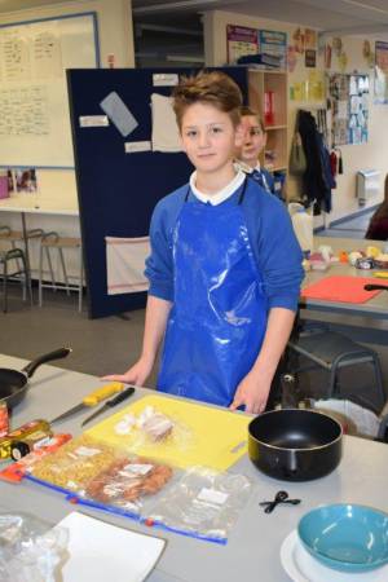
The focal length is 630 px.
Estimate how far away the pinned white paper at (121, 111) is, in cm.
456.6
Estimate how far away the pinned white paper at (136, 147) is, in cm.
469.9
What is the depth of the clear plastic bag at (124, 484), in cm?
109.0
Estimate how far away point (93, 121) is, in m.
4.48
